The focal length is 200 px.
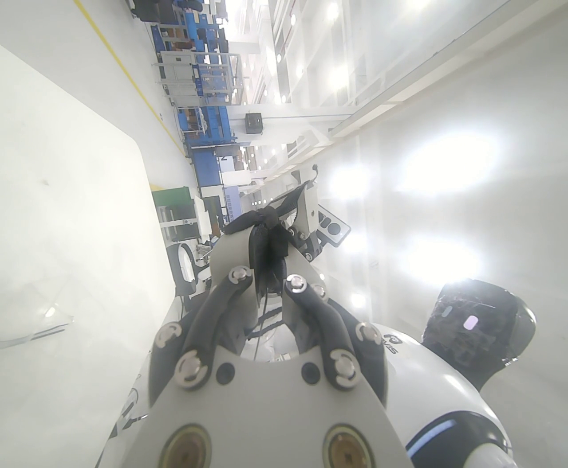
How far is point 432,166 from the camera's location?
4.25 metres

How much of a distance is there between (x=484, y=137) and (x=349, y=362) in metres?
5.42

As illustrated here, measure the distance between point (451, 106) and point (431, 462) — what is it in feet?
18.42

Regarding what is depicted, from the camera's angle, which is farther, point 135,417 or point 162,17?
point 162,17

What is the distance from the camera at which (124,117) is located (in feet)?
7.51

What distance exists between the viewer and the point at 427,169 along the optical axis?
433.6 centimetres

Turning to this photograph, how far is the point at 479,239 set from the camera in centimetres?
374.3

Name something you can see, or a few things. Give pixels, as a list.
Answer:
- strap (291,202)

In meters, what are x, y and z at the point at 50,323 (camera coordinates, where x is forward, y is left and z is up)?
(0.263, 0.295, -0.121)

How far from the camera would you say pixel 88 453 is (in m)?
0.28

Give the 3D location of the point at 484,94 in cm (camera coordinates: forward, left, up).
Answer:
(348.1, -371.9, 242.6)

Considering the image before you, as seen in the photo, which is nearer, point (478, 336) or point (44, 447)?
point (44, 447)

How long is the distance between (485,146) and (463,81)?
1319 millimetres

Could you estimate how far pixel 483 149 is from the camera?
3.57 meters

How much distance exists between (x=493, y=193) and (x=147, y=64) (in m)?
6.57

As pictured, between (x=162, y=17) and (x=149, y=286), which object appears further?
(x=162, y=17)

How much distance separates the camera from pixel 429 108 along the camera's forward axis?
13.748 feet

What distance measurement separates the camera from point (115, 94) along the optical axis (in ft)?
7.04
